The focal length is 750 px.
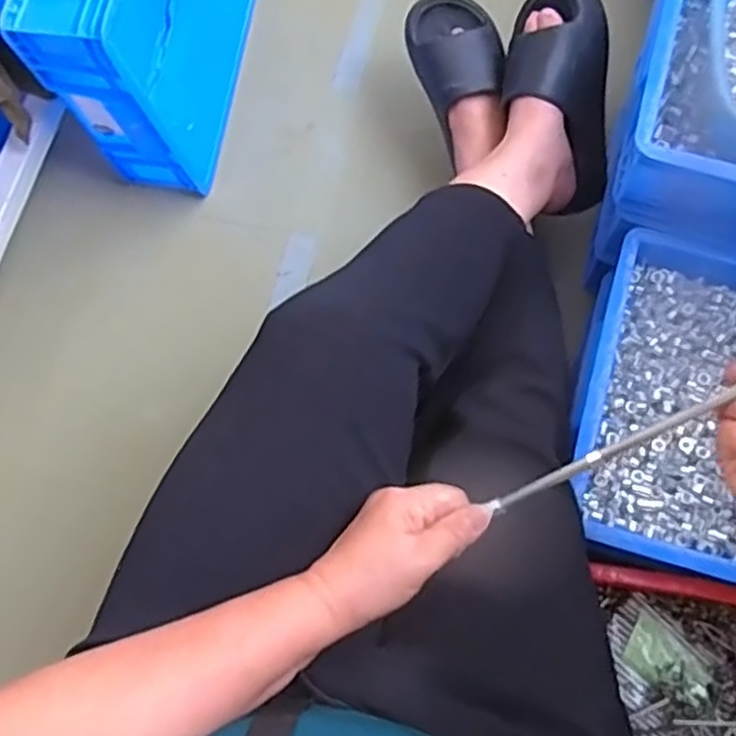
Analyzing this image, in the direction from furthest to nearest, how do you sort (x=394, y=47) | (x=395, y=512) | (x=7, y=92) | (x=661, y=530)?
(x=394, y=47)
(x=7, y=92)
(x=661, y=530)
(x=395, y=512)

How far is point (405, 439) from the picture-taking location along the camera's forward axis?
0.592 meters

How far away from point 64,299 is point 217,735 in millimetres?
730

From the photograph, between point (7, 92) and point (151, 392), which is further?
point (151, 392)

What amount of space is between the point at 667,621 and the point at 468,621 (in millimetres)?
294

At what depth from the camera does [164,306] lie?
3.467 ft

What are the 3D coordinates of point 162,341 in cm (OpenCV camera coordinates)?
(-27.4, -3.8, 105.5)

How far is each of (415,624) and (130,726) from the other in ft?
0.653

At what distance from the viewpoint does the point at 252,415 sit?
561 millimetres

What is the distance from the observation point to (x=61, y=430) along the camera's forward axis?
1027mm

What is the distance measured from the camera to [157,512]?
0.543 m

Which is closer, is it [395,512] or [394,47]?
[395,512]

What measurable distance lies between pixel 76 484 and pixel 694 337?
31.09 inches

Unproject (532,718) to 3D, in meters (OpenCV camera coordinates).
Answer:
(0.105, 0.218, 0.467)

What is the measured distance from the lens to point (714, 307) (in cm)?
72.0

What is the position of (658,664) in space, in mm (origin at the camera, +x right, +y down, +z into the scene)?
(272, 275, 681)

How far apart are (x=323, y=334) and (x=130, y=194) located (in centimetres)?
55.2

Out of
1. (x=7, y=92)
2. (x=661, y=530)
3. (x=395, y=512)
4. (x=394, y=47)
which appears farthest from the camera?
(x=394, y=47)

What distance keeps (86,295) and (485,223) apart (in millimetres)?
578

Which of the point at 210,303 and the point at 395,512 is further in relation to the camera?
the point at 210,303

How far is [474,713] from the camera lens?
472mm

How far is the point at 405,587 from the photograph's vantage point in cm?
46.5

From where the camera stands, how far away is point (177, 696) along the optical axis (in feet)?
1.362
